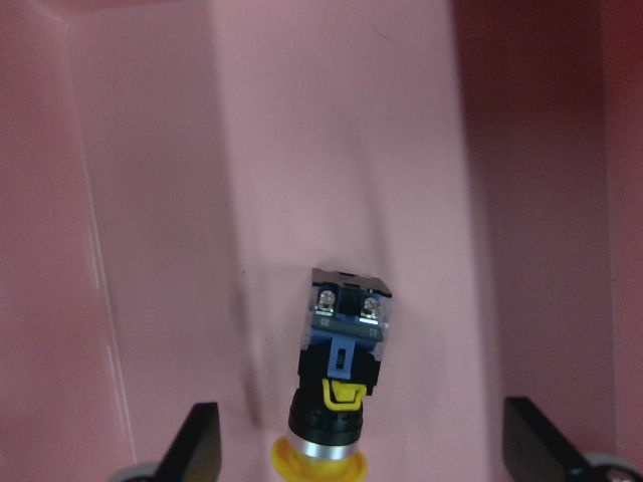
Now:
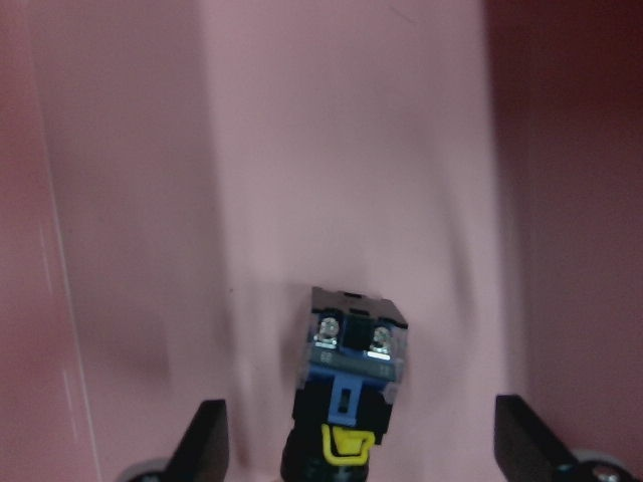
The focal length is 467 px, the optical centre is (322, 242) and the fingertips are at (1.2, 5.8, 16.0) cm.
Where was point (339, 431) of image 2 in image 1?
[336, 383]
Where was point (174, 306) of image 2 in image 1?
[194, 288]
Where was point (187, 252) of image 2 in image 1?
[205, 242]
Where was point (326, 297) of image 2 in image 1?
[324, 275]
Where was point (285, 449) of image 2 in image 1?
[292, 405]
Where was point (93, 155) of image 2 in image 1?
[124, 158]
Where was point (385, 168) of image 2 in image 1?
[373, 168]
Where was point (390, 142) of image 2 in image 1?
[377, 145]
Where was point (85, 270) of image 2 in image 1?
[119, 259]
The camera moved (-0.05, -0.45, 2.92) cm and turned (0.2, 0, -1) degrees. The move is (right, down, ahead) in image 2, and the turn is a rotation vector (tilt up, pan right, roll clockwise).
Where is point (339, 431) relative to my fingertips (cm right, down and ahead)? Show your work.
Same point in image 1: (336, 383)
Lens distortion: small
Corrected for the turn = (336, 383) rotated by (-0.2, 0, 1) degrees = (334, 385)
Disparity in y = 385 - 431 = -46 px
Pixels from centre = 385 - 242 = 143 px
Depth = (focal length * move down - pixels from centre * move ahead) / disparity = (467 * (-0.45) - 143 * 2.92) / (-46) = (-210.15 - 417.56) / (-46) = -627.71 / (-46) = 13.6 cm
Right of the camera = (x - centre x) * depth / focal length = (339 - 322) * 13.6 / 467 = 0.5 cm
Down from the camera = (y - centre y) * depth / focal length = (431 - 242) * 13.6 / 467 = 5.5 cm
Offset = (right, down, depth) - fingertips = (0.5, 5.5, 13.6) - (1.2, 5.8, 16.0) = (-0.7, -0.3, -2.4) cm
Between the fingers? yes
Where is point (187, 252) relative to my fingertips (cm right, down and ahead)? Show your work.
Same point in image 1: (205, 242)
Lens distortion: small
Corrected for the turn = (205, 242) rotated by (-0.2, 0, 1) degrees = (205, 242)
Disparity in x = 205 - 187 = 18 px
Pixels from centre = 205 - 322 = -117 px
Depth = (focal length * move right - pixels from centre * move ahead) / disparity = (467 * (-0.05) - (-117) * 2.92) / 18 = (-23.35 - (-341.64)) / 18 = 318.29 / 18 = 17.7 cm
Right of the camera = (x - centre x) * depth / focal length = (187 - 322) * 17.7 / 467 = -5.1 cm
Down from the camera = (y - centre y) * depth / focal length = (252 - 242) * 17.7 / 467 = 0.4 cm
Offset = (right, down, depth) - fingertips = (-5.1, 0.4, 17.7) - (1.2, 5.8, 16.0) = (-6.3, -5.4, 1.7) cm
Between the fingers? no
